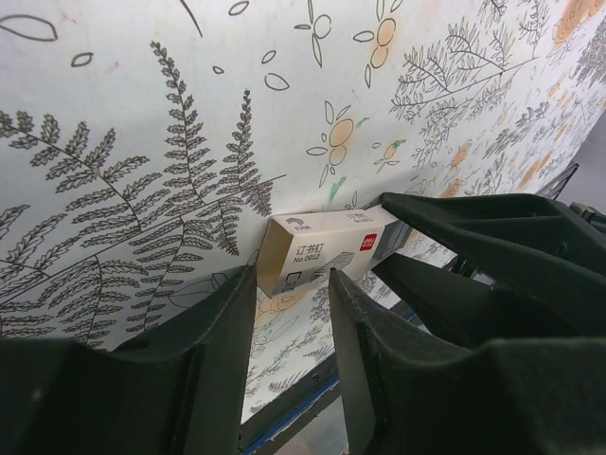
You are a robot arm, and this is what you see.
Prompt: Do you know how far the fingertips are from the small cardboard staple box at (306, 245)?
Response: 1.7 centimetres

